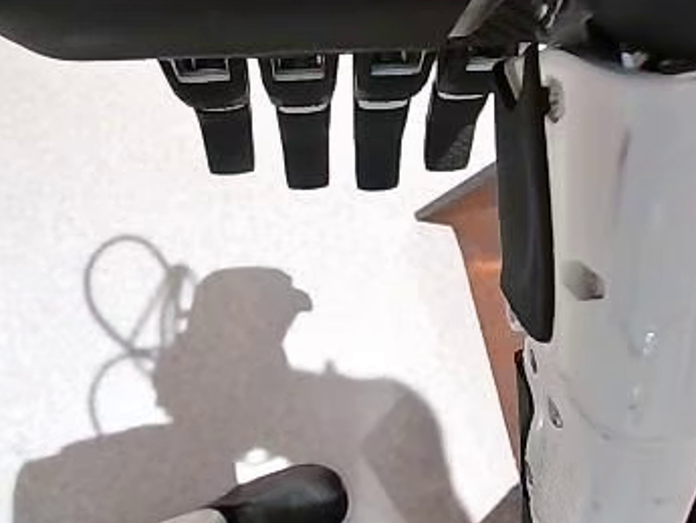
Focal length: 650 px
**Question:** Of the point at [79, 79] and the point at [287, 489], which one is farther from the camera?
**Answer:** In this photo, of the point at [287, 489] and the point at [79, 79], the more distant one is the point at [79, 79].

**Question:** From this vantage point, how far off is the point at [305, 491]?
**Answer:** The estimated depth of the point at [305, 491] from the camera is 527 millimeters.

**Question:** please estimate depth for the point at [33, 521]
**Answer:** The camera is separated from the point at [33, 521] by 512 millimeters.

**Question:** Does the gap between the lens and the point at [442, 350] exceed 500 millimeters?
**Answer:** yes

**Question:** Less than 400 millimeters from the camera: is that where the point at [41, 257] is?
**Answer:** no

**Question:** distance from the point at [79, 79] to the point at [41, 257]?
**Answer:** The estimated distance from the point at [41, 257] to the point at [79, 79] is 180 millimeters.

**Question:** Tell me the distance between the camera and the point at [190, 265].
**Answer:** The point at [190, 265] has a depth from the camera of 587 millimeters.

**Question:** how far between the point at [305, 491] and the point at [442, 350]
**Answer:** The distance from the point at [305, 491] to the point at [442, 350] is 178 millimeters.

